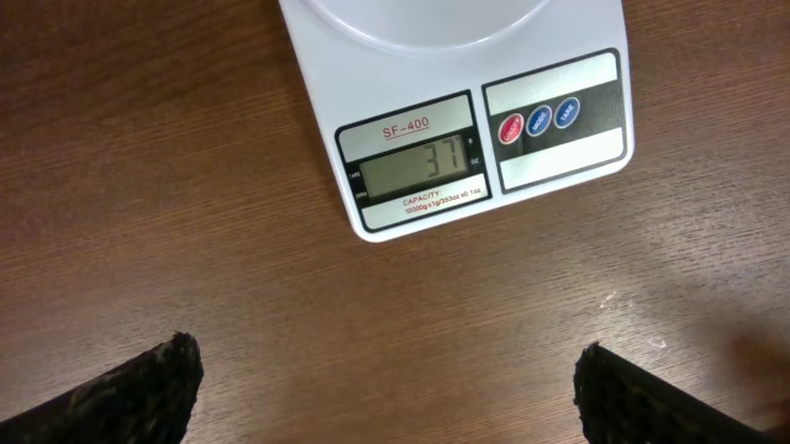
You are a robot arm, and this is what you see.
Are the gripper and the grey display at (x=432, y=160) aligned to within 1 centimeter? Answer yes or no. No.
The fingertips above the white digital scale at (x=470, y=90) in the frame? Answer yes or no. No.
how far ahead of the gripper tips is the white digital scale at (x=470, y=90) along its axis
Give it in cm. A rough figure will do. Around 13 centimeters.
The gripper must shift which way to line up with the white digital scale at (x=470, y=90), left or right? Right.
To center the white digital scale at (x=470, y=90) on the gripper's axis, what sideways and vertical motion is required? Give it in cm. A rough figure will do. 4 centimeters to the right, 5 centimeters up.
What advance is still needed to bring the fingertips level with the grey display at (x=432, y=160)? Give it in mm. Around 122 millimeters.
